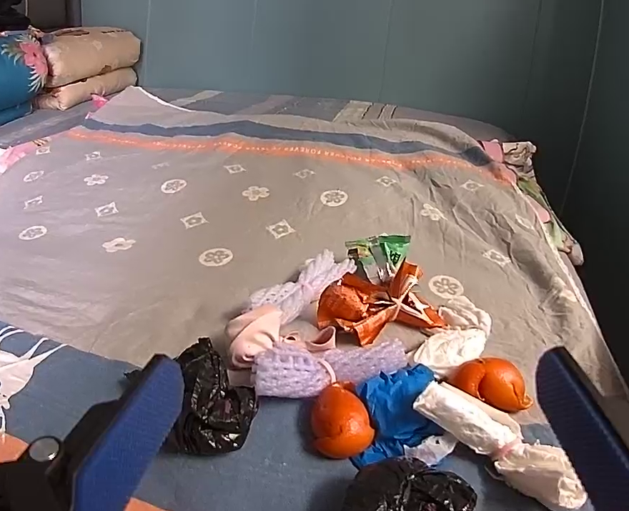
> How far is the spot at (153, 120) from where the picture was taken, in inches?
42 inches
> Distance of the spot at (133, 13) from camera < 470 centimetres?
Yes
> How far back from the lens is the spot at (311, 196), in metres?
0.72 metres
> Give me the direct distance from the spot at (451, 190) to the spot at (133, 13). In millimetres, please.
2017 millimetres
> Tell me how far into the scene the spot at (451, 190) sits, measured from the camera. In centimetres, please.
74 centimetres
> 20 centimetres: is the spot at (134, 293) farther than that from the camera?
Yes
